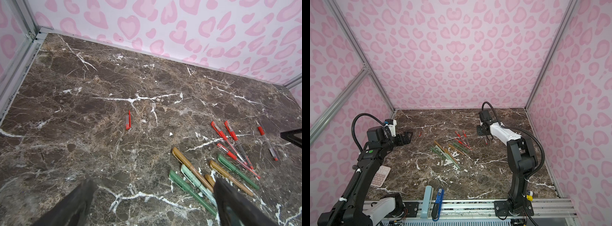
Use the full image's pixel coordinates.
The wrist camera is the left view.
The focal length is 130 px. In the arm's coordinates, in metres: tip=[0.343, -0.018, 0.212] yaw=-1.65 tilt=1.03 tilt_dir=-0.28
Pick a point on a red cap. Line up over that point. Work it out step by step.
Red cap: pixel (127, 120)
Where the gripper would land: (124, 189)
Gap right in the image ≈ -0.009 m (measured in the arm's xy plane; from this camera angle, the point appears right of the landing spot)
Gap up in the image ≈ 0.147 m
Image right, in the arm's axes = (cos(yaw), sin(yaw)) = (cos(-1.65), sin(-1.65)) = (-0.079, -0.997)
Image up, in the arm's axes = (-sin(yaw), cos(yaw)) = (0.997, -0.079)
Move = gap right × image right + gap up × image up = -0.009 × (-0.079, -0.997) + 0.147 × (0.997, -0.079) = (0.147, -0.003) m
New position = tip + move = (0.343, -0.018) + (0.147, -0.003) = (0.490, -0.021) m
Distance to move = √(0.147² + (-0.003)²) = 0.147 m
Already lined up (within 0.02 m)? 0.147 ≥ 0.02, so no
